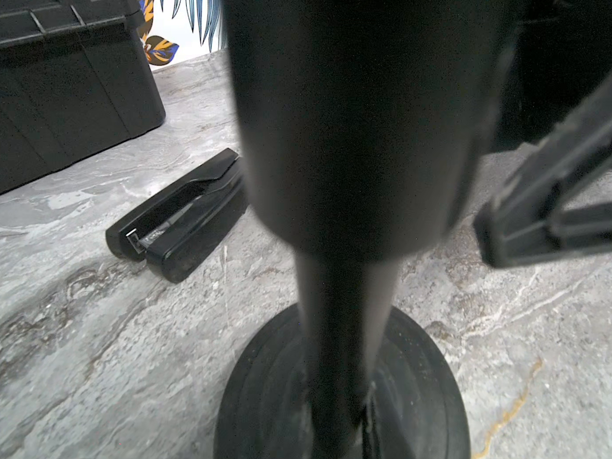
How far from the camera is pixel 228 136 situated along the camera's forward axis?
320mm

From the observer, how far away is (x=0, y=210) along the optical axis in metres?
0.267

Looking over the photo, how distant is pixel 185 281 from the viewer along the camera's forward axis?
20.3 centimetres

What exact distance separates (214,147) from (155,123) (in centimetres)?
8.4

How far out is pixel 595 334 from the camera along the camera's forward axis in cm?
14.7

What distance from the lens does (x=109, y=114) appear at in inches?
11.95

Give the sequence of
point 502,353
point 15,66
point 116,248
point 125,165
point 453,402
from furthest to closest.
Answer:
point 125,165, point 15,66, point 116,248, point 502,353, point 453,402

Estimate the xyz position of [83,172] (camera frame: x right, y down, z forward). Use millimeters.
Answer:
(-199, -49, 296)

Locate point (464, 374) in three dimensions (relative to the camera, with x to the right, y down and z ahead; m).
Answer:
(0.081, 0.069, 0.144)

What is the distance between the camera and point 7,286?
0.705 ft

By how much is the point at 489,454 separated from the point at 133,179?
310 millimetres

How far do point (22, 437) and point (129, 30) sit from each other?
0.282 meters

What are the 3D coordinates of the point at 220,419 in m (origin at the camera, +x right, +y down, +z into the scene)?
(-0.035, 0.075, 0.134)

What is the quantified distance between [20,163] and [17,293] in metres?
0.124

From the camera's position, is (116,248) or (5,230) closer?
(116,248)

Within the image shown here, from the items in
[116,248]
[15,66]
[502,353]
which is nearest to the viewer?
[502,353]

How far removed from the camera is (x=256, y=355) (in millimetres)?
152

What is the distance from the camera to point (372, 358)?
0.217 feet

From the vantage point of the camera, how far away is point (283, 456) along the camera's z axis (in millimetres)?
64

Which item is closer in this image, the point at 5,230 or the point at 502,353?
the point at 502,353

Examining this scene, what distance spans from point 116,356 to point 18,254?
121mm

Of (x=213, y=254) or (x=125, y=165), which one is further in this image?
(x=125, y=165)

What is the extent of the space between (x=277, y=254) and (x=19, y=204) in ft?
0.728
